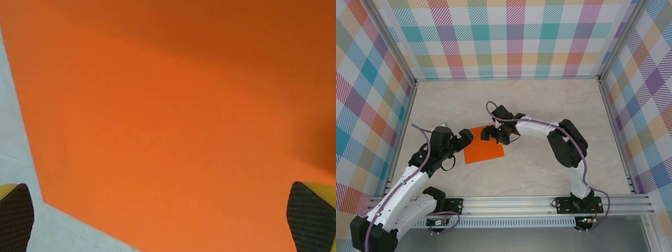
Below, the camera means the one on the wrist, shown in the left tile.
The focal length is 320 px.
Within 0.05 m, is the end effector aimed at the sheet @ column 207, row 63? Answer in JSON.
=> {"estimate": true}
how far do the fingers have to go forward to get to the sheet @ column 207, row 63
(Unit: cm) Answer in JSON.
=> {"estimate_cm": 3.8}
